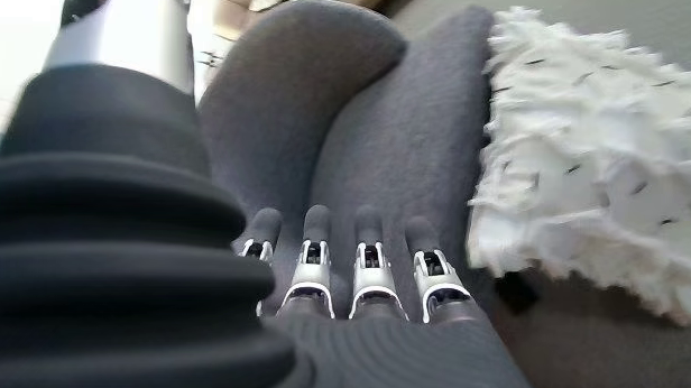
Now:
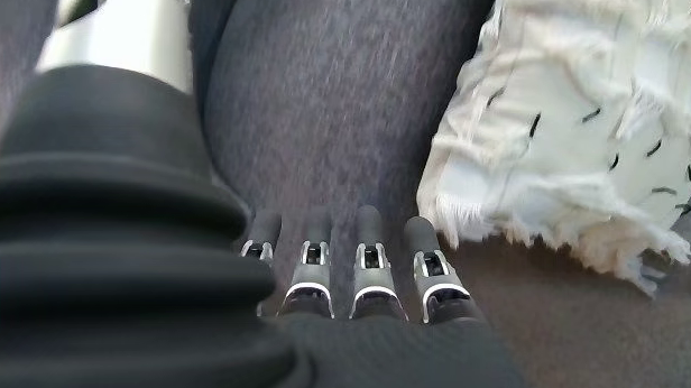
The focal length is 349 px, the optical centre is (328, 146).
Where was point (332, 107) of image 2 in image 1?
[397, 191]
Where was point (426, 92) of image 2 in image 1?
[464, 174]
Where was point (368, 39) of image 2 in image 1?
[416, 144]
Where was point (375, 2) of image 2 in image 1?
[417, 121]
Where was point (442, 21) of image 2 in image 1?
[465, 126]
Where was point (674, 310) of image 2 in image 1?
out of view
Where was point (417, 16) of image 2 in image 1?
[446, 125]
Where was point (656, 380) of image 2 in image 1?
out of view
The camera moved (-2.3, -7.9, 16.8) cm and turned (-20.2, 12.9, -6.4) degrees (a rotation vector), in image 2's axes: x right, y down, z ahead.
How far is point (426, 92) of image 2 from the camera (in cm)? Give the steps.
In image 1: (464, 174)
Lens distortion: small
Without the rotation = (464, 174) rotated by (20.2, -12.9, 6.4) degrees = (384, 61)
Disparity in x = 384 − 426 = -42 px
Pixels from centre = 384 − 328 = 56 px
Depth = (focal length × move right − pixels from centre × move ahead) ÷ disparity = (349 × (-2.3) − 56 × 16.8) ÷ (-42) = (-802.7 − 940.8) ÷ (-42) = -1743.5 ÷ (-42) = 41.5 cm
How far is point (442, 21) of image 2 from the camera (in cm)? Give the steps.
In image 1: (465, 126)
Lens distortion: small
Without the rotation = (465, 126) rotated by (20.2, -12.9, 6.4) degrees = (395, 12)
Disparity in x = 395 − 442 = -47 px
Pixels from centre = 395 − 328 = 67 px
Depth = (focal length × move right − pixels from centre × move ahead) ÷ disparity = (349 × (-2.3) − 67 × 16.8) ÷ (-47) = (-802.7 − 1125.6) ÷ (-47) = -1928.3 ÷ (-47) = 41.0 cm
